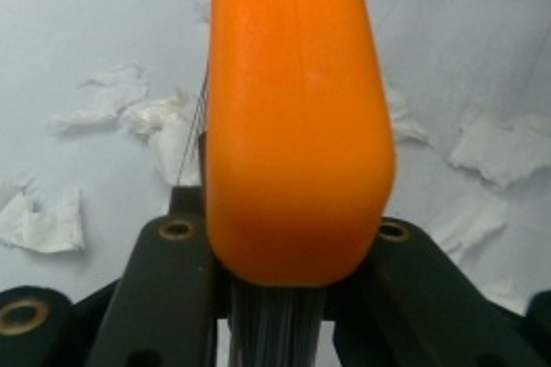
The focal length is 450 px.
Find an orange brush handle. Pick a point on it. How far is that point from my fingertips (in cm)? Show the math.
Where the fingertips would meet: at (247, 187), depth: about 10.8 cm
Orange brush handle: at (299, 142), depth: about 6.1 cm
Forward = object depth - fingertip depth = 6.1 - 10.8 = -4.7 cm
Right of the fingertips: about 0.5 cm
Down from the fingertips: about -0.4 cm
Straight-line distance = sqrt(forward^2 + right^2 + down^2) = sqrt((-4.7)^2 + 0.5^2 + (-0.4)^2) = 4.7 cm
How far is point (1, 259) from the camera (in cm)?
22.3
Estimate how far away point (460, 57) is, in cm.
27.3
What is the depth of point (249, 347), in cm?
8.6
